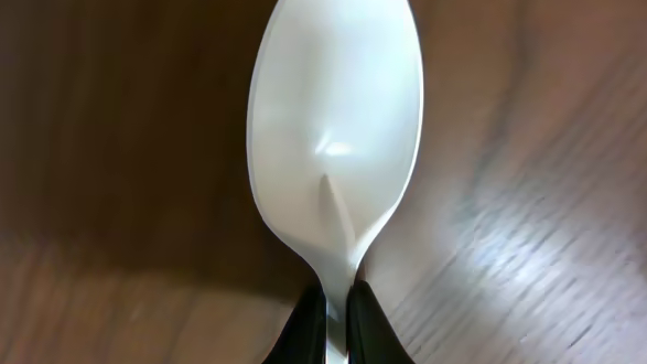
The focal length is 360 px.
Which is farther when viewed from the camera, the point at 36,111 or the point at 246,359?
the point at 246,359

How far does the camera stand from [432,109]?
8.2cm

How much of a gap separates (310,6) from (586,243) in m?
0.092

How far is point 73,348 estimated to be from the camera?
0.107 meters

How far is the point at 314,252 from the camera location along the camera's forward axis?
92 millimetres

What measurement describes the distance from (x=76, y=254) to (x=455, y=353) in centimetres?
11.1

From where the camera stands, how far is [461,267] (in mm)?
97

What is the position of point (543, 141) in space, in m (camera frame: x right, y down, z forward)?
(0.053, -0.010, 0.085)

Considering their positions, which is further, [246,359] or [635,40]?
[246,359]

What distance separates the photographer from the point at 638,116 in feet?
0.270

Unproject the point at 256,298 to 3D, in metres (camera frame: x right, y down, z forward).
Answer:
(-0.019, 0.033, 0.101)

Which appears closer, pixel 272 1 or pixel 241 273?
pixel 272 1

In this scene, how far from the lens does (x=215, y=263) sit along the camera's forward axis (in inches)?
3.81

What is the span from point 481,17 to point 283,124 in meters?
0.049

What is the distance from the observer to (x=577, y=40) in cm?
7.7

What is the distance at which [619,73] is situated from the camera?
7.9cm

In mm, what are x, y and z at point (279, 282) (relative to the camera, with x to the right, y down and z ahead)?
(-12, 28, 99)

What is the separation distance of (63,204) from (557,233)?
129mm

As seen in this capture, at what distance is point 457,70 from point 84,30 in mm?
83

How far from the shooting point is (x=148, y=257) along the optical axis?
0.097m

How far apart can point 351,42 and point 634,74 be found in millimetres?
65
